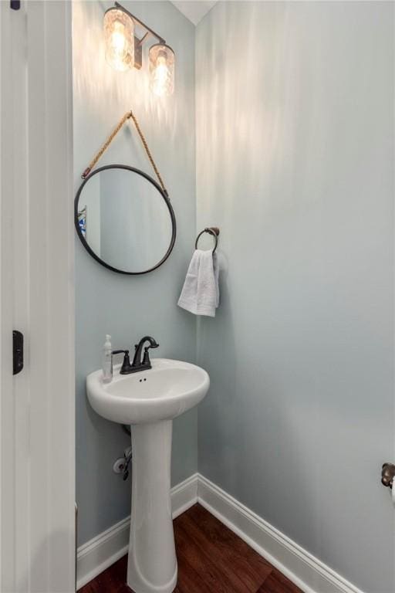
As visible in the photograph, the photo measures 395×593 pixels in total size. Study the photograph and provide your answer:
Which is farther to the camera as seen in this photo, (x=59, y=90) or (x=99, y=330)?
(x=99, y=330)

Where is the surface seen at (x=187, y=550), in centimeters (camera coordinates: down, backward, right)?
(117, -124, -5)

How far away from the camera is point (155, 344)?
123cm

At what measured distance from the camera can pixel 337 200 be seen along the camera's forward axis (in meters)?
0.99

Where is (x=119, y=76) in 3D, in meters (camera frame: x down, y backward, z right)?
(-0.98, -1.21, -0.35)

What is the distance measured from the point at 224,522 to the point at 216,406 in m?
0.57

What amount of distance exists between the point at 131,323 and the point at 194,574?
109 cm

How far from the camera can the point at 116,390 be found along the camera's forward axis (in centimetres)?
110

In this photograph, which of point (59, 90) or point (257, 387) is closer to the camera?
point (59, 90)

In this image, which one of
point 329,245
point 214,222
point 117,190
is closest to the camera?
point 329,245

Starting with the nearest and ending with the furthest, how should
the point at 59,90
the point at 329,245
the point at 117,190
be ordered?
the point at 59,90
the point at 329,245
the point at 117,190

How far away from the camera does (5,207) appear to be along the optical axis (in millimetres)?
473

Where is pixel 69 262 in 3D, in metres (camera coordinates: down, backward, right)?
(-0.07, -0.55, -0.26)

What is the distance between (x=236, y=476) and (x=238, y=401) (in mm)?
376

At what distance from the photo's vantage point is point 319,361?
3.47ft

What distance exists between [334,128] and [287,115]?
0.24 m

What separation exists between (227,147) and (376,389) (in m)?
1.25

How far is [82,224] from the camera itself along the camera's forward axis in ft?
3.70

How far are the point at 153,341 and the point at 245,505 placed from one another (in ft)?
3.04

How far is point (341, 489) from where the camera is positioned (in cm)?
100

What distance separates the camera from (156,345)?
4.02 ft

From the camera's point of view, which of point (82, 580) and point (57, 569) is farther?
point (82, 580)

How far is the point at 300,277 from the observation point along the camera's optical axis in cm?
111
